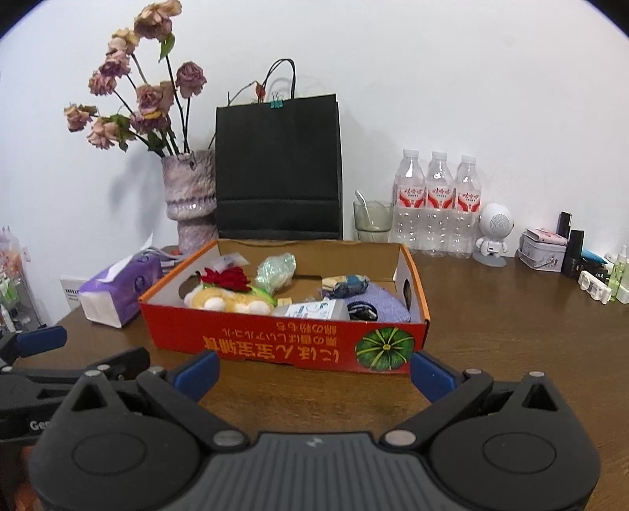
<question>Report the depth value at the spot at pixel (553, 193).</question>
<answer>52.1 cm.</answer>
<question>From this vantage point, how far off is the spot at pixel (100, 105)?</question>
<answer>60.0 cm.</answer>
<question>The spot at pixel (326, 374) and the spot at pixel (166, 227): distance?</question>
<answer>67.9 cm.</answer>
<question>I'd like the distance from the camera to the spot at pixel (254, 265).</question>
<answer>51.9 cm.</answer>
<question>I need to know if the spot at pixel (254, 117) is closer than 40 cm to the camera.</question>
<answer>No.</answer>
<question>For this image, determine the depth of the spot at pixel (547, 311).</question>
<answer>38.5 cm.</answer>
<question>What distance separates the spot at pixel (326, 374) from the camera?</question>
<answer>30.5 cm.</answer>
